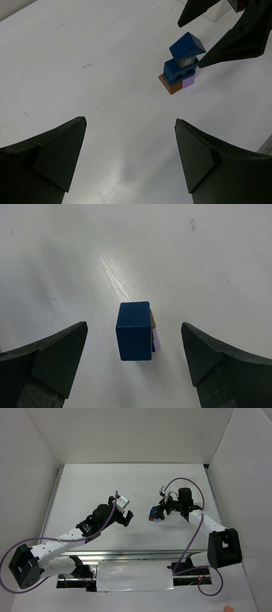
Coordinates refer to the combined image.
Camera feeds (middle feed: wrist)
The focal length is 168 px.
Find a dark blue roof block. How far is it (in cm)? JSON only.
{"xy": [135, 329], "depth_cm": 13.8}
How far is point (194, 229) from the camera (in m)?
0.297
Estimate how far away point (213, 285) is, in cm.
27.3
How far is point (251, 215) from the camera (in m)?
0.299
